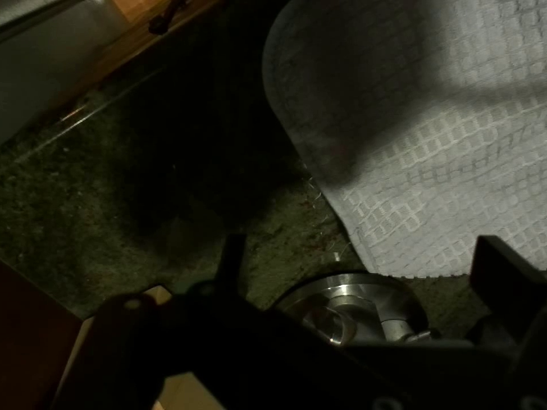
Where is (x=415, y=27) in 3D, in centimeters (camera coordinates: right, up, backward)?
(10.2, 12.8, -30.1)

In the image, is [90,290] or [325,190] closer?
[325,190]

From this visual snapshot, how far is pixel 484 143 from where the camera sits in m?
0.362

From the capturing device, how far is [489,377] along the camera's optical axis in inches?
3.37

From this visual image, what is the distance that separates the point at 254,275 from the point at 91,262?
0.552ft

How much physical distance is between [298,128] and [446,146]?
0.445ft

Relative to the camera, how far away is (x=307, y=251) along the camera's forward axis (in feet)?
1.416

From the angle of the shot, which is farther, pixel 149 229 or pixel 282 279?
pixel 282 279

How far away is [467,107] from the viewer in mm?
343

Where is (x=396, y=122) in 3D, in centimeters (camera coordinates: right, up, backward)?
(10.0, 6.7, -34.0)

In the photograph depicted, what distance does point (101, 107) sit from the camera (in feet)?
1.097

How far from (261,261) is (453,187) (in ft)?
0.658

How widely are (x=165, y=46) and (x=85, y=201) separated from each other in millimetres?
166

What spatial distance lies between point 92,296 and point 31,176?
0.156m

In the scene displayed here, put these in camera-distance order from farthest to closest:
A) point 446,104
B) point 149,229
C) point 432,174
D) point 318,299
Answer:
point 318,299, point 149,229, point 432,174, point 446,104

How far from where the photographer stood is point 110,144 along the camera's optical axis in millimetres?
354

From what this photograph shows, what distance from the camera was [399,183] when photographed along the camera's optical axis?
0.372 meters

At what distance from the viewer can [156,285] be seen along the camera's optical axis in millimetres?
453

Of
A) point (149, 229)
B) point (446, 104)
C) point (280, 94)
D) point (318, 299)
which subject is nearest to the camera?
point (280, 94)

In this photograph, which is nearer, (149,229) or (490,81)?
(490,81)

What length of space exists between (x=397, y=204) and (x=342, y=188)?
6.6 centimetres

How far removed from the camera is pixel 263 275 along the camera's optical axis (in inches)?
17.65

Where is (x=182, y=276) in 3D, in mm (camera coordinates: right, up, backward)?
(-97, -76, -446)
